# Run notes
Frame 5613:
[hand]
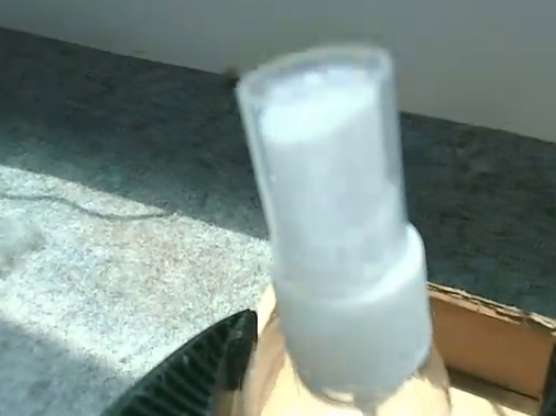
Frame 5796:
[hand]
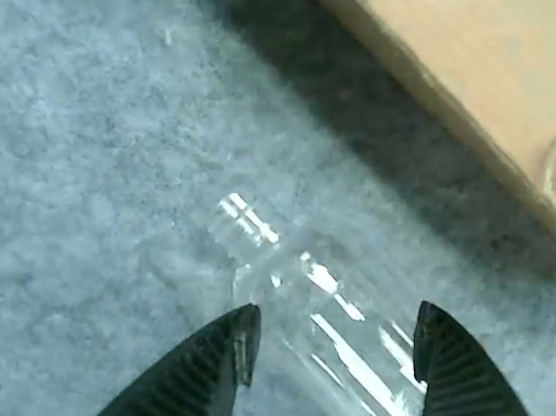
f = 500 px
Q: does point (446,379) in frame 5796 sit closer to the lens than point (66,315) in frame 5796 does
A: Yep.
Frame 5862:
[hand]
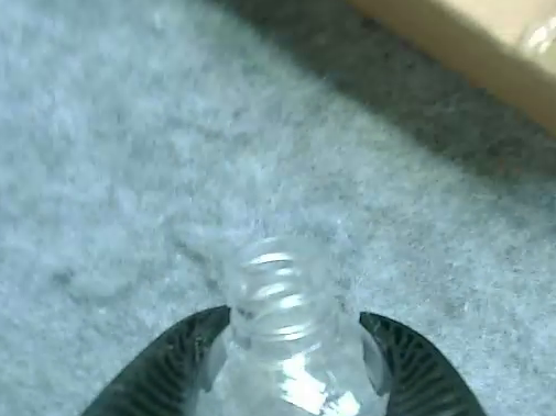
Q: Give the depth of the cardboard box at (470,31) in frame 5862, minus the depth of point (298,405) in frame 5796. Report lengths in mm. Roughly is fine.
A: -32 millimetres.
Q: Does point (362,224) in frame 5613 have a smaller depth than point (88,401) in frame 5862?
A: Yep.
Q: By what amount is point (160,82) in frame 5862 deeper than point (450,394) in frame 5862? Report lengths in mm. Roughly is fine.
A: 67 millimetres.
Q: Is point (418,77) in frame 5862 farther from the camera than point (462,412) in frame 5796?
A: Yep.
